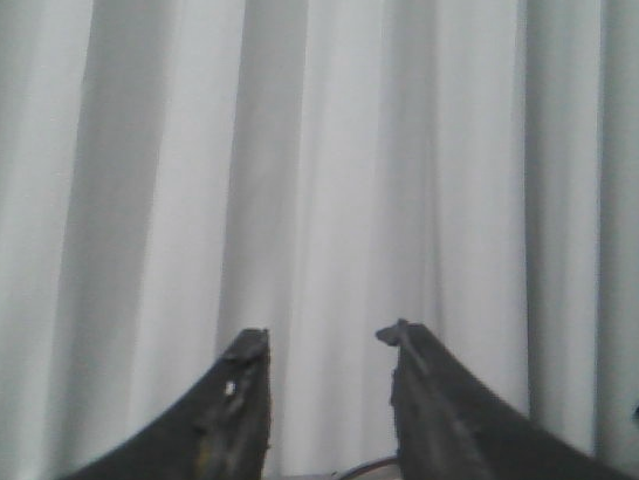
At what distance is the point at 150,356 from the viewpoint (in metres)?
0.71

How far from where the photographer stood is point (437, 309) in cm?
74.8

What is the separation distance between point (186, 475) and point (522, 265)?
0.73 metres

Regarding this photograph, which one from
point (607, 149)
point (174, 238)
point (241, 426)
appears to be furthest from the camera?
point (607, 149)

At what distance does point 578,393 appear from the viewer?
762 mm

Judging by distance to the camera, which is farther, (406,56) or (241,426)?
(406,56)

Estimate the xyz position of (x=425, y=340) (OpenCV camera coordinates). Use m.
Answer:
(0.020, 0.019, 0.109)

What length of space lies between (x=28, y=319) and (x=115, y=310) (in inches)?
3.72

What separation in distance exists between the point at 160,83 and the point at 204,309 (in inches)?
11.34

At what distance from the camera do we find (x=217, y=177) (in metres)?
0.71

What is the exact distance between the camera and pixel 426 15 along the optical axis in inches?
29.30

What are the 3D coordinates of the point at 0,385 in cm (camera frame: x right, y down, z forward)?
(-37.3, 17.0, 69.3)

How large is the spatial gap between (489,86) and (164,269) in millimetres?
468

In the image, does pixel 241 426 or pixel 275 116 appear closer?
pixel 241 426

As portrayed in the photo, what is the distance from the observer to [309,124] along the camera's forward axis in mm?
741

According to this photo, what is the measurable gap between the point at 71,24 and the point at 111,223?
0.24 m

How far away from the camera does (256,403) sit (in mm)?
101

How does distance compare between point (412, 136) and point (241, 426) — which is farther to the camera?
point (412, 136)

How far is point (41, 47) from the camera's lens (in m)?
0.69

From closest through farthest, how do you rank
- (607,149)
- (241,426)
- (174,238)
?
(241,426) < (174,238) < (607,149)

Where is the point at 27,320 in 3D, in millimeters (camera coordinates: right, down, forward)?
(-342, 94, 693)

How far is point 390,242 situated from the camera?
0.73 metres

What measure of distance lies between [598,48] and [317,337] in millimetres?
518
